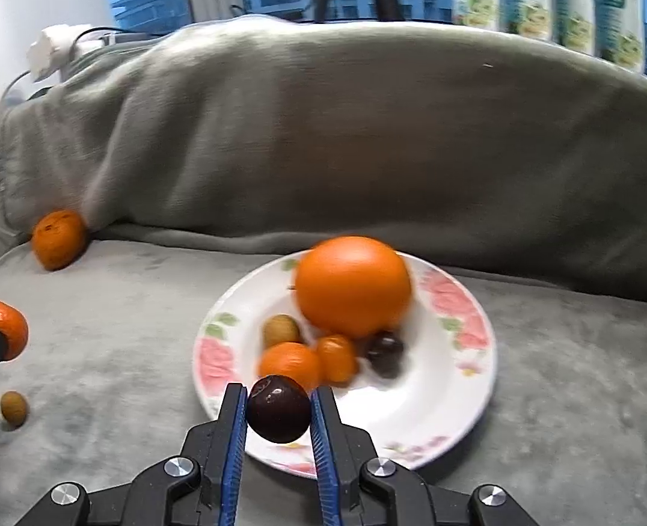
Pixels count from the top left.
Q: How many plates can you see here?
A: Just one
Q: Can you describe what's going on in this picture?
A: A black gripper with blue pads is holding a dark, round, fruit-like object in front of a white plate with a floral pattern. The plate holds several orange, brown and dark round items, and a few more lie on the grey cloth to the left. Grey fabric also rises up behind the plate, with some colourful packaging visible at the top.
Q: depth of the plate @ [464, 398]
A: 0.178 m
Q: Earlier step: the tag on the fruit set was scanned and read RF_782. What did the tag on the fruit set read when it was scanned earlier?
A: RF_782
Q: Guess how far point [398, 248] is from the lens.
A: 0.317 m
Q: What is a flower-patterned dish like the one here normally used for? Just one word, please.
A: Serving
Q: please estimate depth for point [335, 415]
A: 0.100 m
